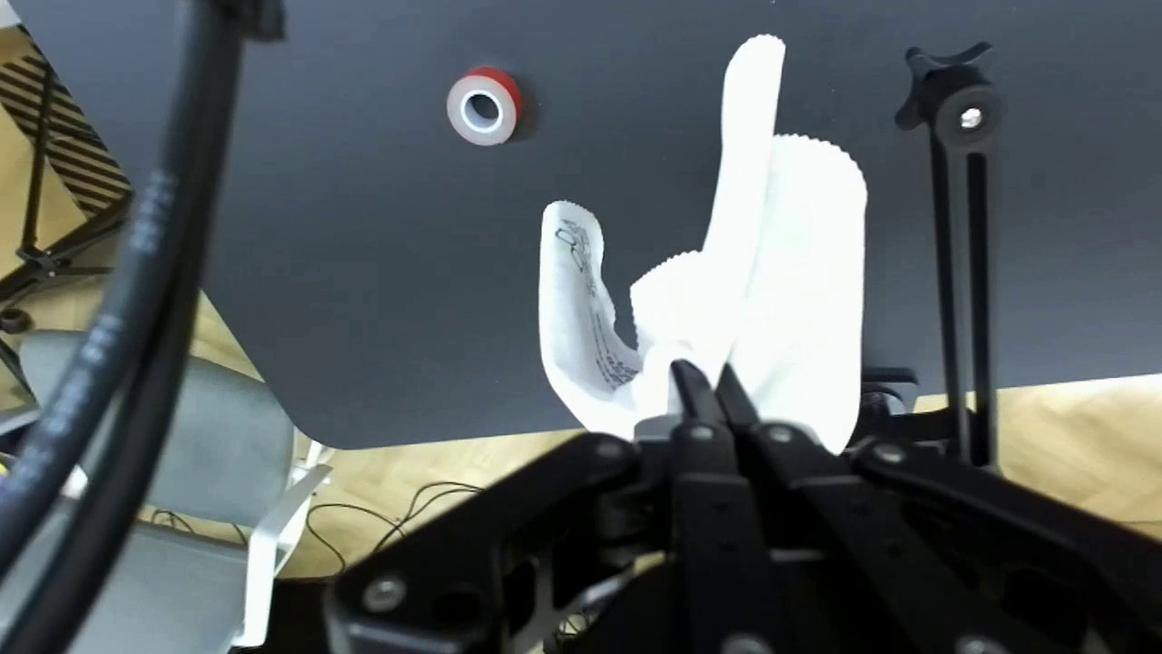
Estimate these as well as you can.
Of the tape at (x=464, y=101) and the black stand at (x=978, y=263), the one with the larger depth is the tape.
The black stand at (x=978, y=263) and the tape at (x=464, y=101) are 35.4 centimetres apart.
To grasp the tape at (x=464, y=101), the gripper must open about 5.3 centimetres.
